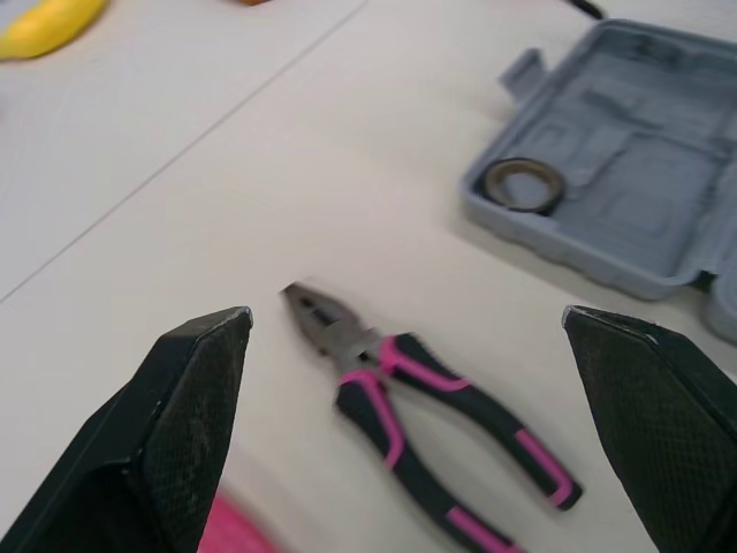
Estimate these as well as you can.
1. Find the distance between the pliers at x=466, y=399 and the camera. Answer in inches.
Roughly 7.5 in.
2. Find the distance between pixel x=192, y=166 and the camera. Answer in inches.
Roughly 12.7 in.
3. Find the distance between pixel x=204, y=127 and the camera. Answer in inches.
Roughly 13.7 in.
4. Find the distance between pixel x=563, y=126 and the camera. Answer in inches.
Roughly 10.9 in.
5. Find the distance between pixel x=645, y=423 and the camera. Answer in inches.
Roughly 2.9 in.
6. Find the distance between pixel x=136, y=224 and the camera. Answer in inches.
Roughly 11.8 in.
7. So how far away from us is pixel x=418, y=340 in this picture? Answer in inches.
Roughly 8.3 in.
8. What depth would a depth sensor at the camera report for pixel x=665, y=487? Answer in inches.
Roughly 2.7 in.
